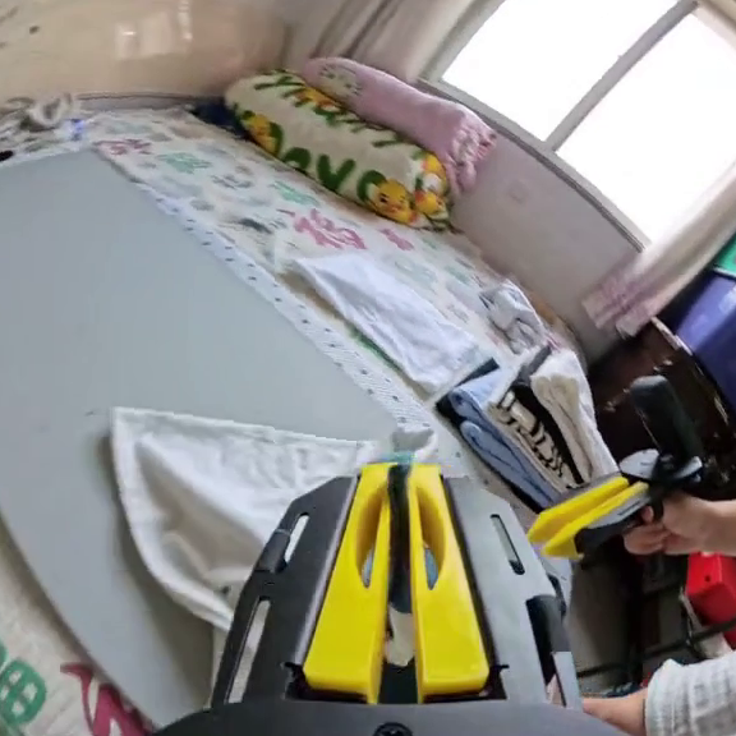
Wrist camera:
> Need the farther of point (x=252, y=390) and point (x=202, y=257) from the camera.
point (x=202, y=257)
> Quick check: how far is point (x=202, y=257) from point (x=211, y=174)? (in m)
0.70m
> the camera and point (x=406, y=272) more than 0.56m apart? Write 1 for yes and 0 for no.
1
> Depth to point (x=490, y=279), please. (in m)
1.89m
